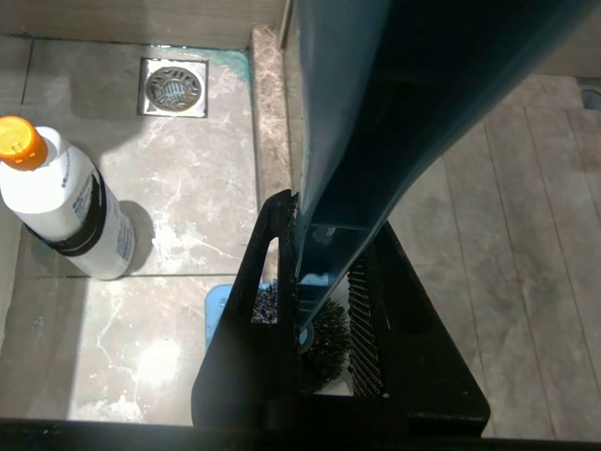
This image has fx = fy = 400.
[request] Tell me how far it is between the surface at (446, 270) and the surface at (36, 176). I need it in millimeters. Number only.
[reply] 499
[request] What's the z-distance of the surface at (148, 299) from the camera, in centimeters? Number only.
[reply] 49.9
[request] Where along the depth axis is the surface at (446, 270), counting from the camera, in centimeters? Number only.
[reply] 56.9
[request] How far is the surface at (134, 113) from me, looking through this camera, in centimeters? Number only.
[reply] 56.7
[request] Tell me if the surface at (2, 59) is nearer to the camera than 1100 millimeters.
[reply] Yes
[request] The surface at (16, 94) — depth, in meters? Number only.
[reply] 0.534
